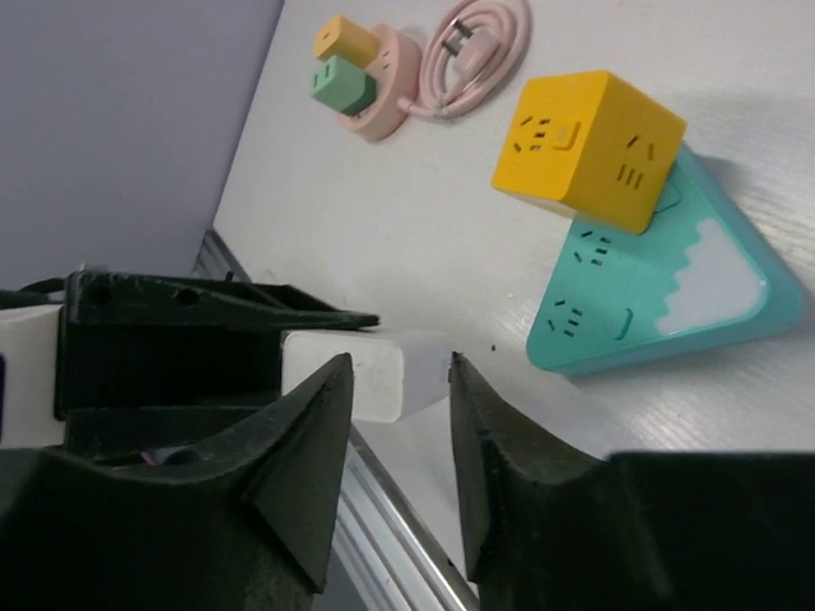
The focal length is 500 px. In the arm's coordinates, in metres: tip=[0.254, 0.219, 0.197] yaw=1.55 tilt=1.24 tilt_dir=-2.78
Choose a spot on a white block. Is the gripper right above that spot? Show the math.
White block: pixel (400, 365)
Spot straight below the gripper: (662, 381)
Offset right in the image: about -0.024 m
Offset up in the image: about 0.002 m
Image right, in the arm's axes = (cos(yaw), sin(yaw)) = (cos(1.55), sin(1.55)) = (0.021, 1.000)
Image up, in the arm's axes = (-sin(yaw), cos(yaw)) = (-1.000, 0.021)
Move = offset right * image right + offset up * image up = -0.024 * (0.021, 1.000) + 0.002 * (-1.000, 0.021) = (-0.003, -0.024) m
Goal = tip + move = (0.254, 0.219) + (-0.003, -0.024) = (0.251, 0.195) m
Length of the move = sqrt((-0.003)^2 + (-0.024)^2) = 0.024 m
Lined up (within 0.02 m)? 0.024 >= 0.02, so no
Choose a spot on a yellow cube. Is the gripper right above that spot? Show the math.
Yellow cube: pixel (592, 145)
Spot straight below the gripper: (662, 381)
Offset right in the image: about 0.018 m (measured in the arm's xy plane; from this camera angle, the point appears left of the landing spot)
Offset up in the image: about 0.098 m
Image right, in the arm's axes = (cos(yaw), sin(yaw)) = (cos(1.55), sin(1.55)) = (0.021, 1.000)
Image up, in the arm's axes = (-sin(yaw), cos(yaw)) = (-1.000, 0.021)
Move = offset right * image right + offset up * image up = 0.018 * (0.021, 1.000) + 0.098 * (-1.000, 0.021) = (-0.098, 0.020) m
Goal = tip + move = (0.254, 0.219) + (-0.098, 0.020) = (0.156, 0.239) m
Length of the move = sqrt((-0.098)^2 + 0.020^2) = 0.100 m
Lined up (within 0.02 m)? 0.100 >= 0.02, so no
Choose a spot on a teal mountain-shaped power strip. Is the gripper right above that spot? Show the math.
Teal mountain-shaped power strip: pixel (697, 283)
Spot straight below the gripper: (662, 381)
Offset right in the image: about 0.038 m
Offset up in the image: about 0.041 m
Image right, in the arm's axes = (cos(yaw), sin(yaw)) = (cos(1.55), sin(1.55)) = (0.021, 1.000)
Image up, in the arm's axes = (-sin(yaw), cos(yaw)) = (-1.000, 0.021)
Move = offset right * image right + offset up * image up = 0.038 * (0.021, 1.000) + 0.041 * (-1.000, 0.021) = (-0.040, 0.039) m
Goal = tip + move = (0.254, 0.219) + (-0.040, 0.039) = (0.214, 0.258) m
Length of the move = sqrt((-0.040)^2 + 0.039^2) = 0.056 m
Lined up (within 0.02 m)? 0.056 >= 0.02, so no
